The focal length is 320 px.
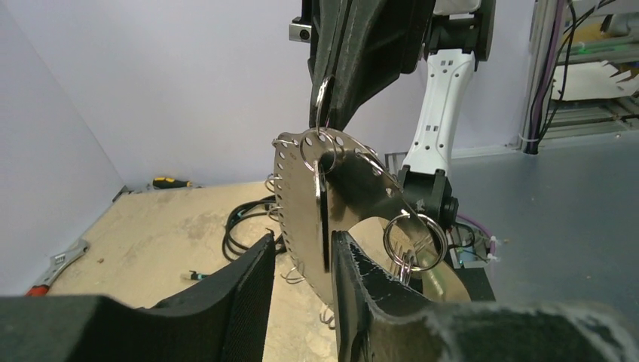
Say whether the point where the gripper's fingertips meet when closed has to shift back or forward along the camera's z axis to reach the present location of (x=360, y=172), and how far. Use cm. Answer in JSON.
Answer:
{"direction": "back", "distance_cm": 2.8}

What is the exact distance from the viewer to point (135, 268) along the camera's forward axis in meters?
0.621

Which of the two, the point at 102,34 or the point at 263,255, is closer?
the point at 263,255

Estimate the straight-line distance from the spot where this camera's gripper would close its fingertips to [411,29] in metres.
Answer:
0.120

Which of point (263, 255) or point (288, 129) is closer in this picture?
point (263, 255)

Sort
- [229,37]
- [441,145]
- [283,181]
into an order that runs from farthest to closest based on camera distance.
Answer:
[229,37]
[441,145]
[283,181]

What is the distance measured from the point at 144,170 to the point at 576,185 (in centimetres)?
99.9

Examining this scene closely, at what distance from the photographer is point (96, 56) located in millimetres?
704

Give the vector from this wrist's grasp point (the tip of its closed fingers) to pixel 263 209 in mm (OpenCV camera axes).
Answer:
(-123, 30, 548)

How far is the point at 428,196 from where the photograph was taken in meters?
0.424

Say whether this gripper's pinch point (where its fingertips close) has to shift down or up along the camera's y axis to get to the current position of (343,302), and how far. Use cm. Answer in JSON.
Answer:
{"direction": "down", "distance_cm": 2.0}

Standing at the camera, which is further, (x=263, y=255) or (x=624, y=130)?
(x=624, y=130)

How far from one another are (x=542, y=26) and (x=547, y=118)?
0.757 feet

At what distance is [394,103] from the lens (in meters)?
0.694

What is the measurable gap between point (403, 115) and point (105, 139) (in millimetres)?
755

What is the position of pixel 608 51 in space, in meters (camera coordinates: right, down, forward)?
(0.841, -0.391, 0.949)

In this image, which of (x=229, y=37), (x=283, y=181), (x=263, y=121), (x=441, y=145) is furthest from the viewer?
(x=263, y=121)

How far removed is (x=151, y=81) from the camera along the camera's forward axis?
0.727 metres

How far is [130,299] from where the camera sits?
1.823 ft

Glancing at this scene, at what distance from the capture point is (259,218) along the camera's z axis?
67.4 cm

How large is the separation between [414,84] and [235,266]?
645mm

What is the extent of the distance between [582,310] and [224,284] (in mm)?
78

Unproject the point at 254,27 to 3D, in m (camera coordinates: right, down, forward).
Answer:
(-0.138, -0.307, 0.634)

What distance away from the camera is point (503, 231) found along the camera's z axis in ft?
1.714

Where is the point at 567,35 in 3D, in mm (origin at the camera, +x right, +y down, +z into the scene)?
(430, -262, 566)

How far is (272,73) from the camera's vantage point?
685 mm

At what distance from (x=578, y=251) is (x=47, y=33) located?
3.528 feet
